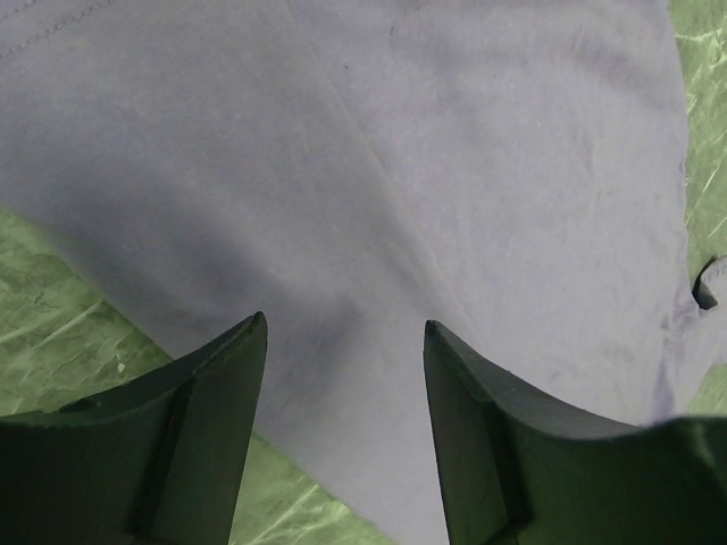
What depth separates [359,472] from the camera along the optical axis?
229 millimetres

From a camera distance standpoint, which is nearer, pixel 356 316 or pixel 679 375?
pixel 356 316

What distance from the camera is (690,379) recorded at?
53.0 cm

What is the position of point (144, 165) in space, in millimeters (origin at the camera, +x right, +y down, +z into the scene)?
(-66, -34, 135)

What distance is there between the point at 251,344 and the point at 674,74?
0.347 m

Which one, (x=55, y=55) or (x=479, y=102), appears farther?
(x=479, y=102)

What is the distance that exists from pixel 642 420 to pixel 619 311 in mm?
186

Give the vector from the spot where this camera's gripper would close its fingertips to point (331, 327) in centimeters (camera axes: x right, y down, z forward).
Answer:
(-0.7, 0.5, 4.4)

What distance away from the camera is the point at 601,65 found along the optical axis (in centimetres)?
25.7

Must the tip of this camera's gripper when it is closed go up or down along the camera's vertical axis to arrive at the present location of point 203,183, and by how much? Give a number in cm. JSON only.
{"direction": "up", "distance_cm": 4.8}

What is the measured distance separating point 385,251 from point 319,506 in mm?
131

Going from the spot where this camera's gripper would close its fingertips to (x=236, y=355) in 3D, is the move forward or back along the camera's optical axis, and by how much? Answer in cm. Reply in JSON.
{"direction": "back", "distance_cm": 3.4}

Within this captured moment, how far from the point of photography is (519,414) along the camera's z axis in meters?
0.074

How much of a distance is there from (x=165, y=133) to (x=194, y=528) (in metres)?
0.109

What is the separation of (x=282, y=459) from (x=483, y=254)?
0.144 meters

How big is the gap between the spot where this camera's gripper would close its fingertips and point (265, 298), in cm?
3.9

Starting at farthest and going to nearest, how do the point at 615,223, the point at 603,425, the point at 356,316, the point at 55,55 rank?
1. the point at 615,223
2. the point at 356,316
3. the point at 55,55
4. the point at 603,425

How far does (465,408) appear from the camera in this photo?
0.300 feet

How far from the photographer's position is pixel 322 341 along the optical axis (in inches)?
7.56

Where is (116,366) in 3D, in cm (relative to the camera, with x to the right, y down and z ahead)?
(-8.1, 3.0, 14.6)

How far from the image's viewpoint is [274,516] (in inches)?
8.03

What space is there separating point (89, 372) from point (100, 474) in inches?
3.96

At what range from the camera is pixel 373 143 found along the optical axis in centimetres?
18.1

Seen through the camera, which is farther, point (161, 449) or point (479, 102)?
point (479, 102)

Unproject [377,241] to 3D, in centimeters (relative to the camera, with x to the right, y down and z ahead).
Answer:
(0.7, -1.5, 19.5)

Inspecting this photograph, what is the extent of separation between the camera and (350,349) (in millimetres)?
203

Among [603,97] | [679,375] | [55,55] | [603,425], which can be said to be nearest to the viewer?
[603,425]
